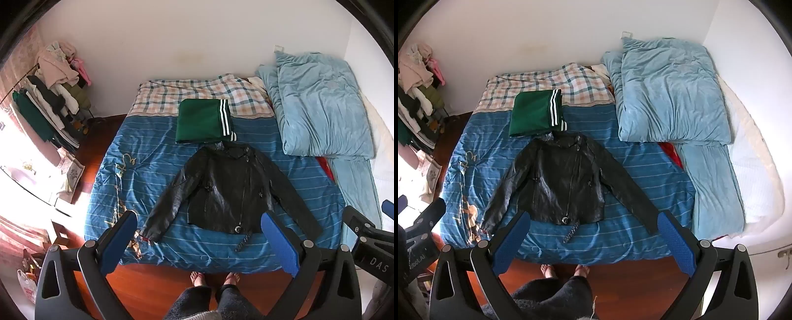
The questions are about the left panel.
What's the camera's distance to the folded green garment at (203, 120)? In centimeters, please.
74.1 centimeters
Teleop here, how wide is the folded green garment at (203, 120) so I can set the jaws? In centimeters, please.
28.3 centimeters
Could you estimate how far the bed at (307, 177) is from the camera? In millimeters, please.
636 millimeters
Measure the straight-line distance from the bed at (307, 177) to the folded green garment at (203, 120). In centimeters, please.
62.5 centimeters
